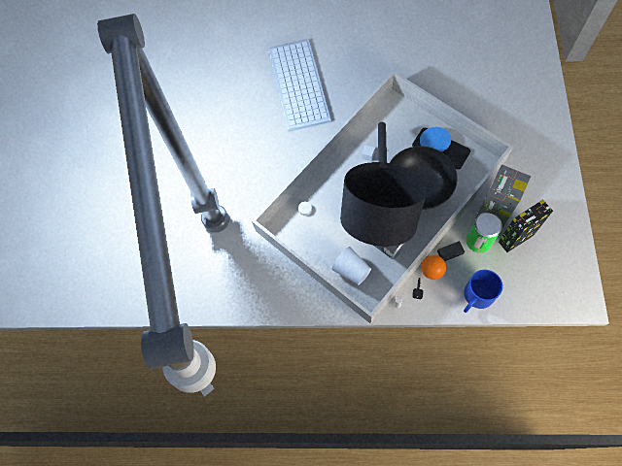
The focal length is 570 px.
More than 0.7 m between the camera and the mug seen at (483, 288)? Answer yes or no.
Yes.

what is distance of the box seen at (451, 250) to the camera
Around 1.48 m.

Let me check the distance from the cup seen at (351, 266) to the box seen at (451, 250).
Around 0.27 m.

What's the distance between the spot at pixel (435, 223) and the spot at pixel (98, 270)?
Around 0.92 m.

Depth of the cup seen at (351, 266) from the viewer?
Around 1.43 m.

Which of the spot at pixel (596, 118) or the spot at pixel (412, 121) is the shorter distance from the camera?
The spot at pixel (412, 121).

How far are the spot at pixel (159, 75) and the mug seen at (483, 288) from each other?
Around 1.15 m.

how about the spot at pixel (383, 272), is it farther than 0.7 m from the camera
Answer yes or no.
Yes.

